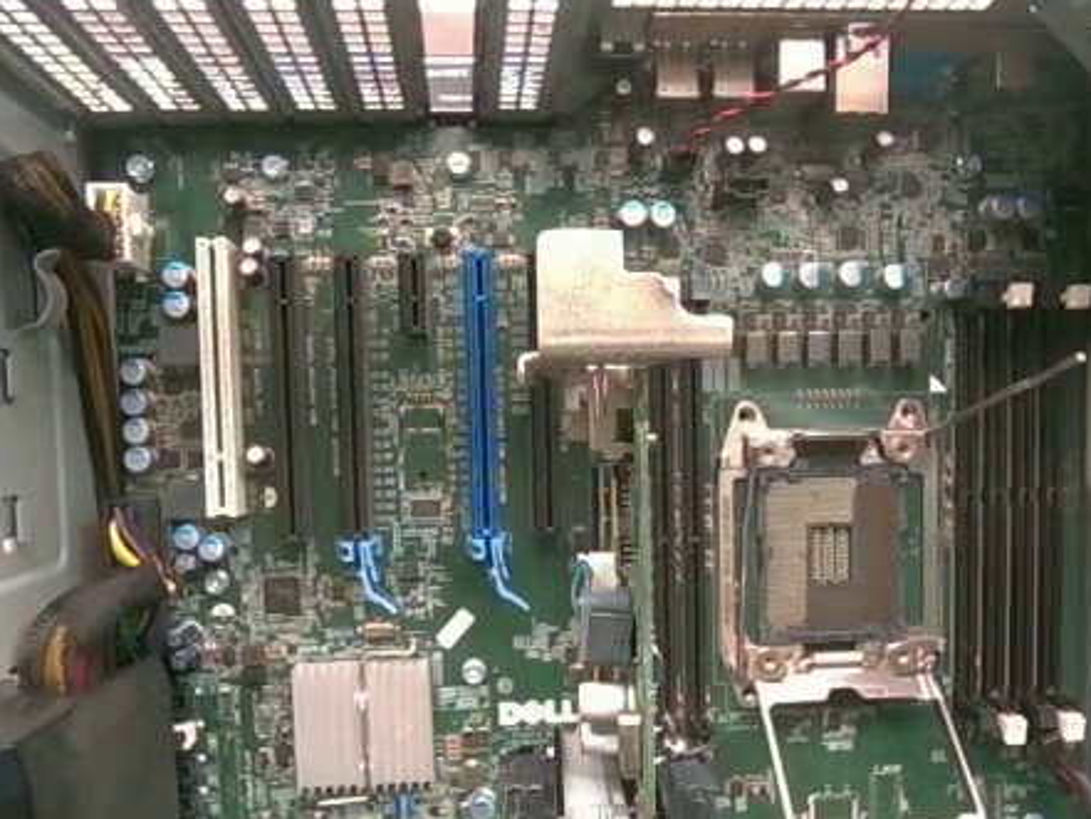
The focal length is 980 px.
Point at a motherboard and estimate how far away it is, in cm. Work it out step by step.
Position in the image: (538, 436)
Endpoints: (167, 526), (1076, 473)
Apparent size = √((1076 - 167)² + (526 - 473)²) = 911 px
Physical size ≈ 30.5 cm
Distance from the camera = focal length · physical size / apparent size = 980 · 30.5 / 911 = 32.8 cm
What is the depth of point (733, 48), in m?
0.30
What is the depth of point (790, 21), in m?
0.29
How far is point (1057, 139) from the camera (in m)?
0.33
